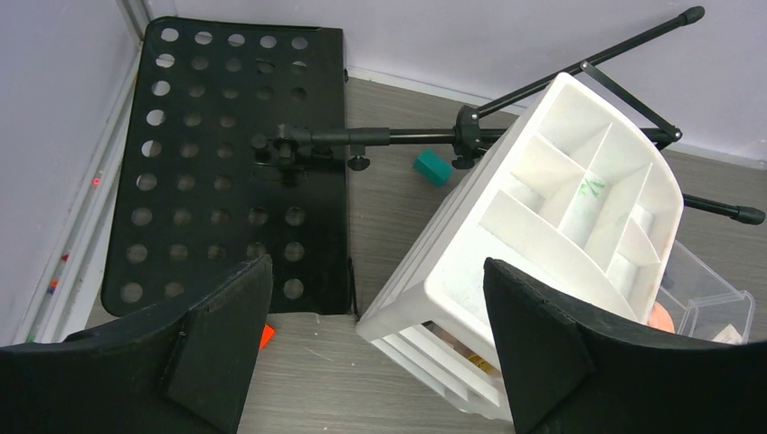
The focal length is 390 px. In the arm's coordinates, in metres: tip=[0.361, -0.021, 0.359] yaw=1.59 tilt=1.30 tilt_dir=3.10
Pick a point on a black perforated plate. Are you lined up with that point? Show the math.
Black perforated plate: pixel (214, 208)
Spot straight below the gripper: (316, 353)
Gap right in the picture: about -0.136 m
Gap up in the picture: about 0.165 m
Picture right, in the arm's axes = (cos(yaw), sin(yaw)) = (cos(1.59), sin(1.59)) = (-0.019, 1.000)
Picture up, in the arm's axes = (-sin(yaw), cos(yaw)) = (-1.000, -0.019)
Move = gap right * picture right + gap up * picture up = -0.136 * (-0.019, 1.000) + 0.165 * (-1.000, -0.019) = (-0.162, -0.139) m
New position = tip + move = (0.361, -0.021) + (-0.162, -0.139) = (0.199, -0.160) m
Distance to move = sqrt((-0.162)^2 + (-0.139)^2) = 0.213 m
Lined up (within 0.02 m)? 0.213 >= 0.02, so no
